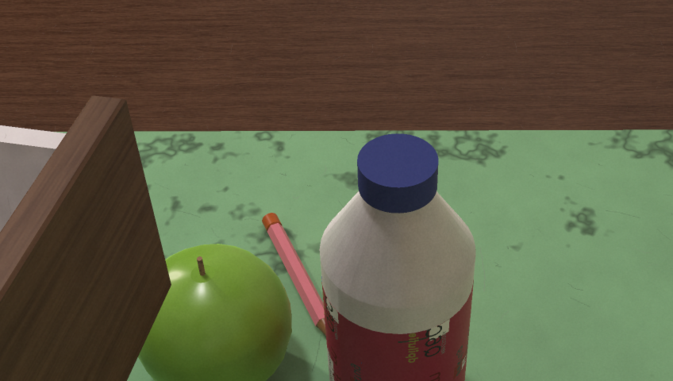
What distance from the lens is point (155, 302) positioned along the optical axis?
35.1cm

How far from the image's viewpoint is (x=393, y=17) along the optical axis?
236.1 cm

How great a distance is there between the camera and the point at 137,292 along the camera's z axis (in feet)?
1.092

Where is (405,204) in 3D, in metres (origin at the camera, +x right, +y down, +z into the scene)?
(0.025, 0.005, 0.344)

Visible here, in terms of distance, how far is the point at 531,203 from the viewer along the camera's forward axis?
0.552 m

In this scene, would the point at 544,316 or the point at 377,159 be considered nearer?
the point at 377,159

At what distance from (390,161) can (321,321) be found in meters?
0.159

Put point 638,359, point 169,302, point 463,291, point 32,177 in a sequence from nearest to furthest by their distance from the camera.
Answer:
point 32,177 < point 463,291 < point 169,302 < point 638,359

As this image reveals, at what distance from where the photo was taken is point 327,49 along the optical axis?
227.3 cm

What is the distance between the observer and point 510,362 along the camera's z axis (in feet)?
1.545

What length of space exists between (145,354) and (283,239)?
0.122 m

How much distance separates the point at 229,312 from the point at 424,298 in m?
0.101

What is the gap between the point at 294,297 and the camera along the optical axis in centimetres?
50.7

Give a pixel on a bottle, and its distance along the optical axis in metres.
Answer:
[397,271], 0.356 metres

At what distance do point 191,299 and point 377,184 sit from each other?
0.123 m

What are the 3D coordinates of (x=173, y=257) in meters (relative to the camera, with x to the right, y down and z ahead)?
(-0.077, 0.032, 0.444)

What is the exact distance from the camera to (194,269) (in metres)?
0.430

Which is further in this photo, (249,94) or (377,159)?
(249,94)
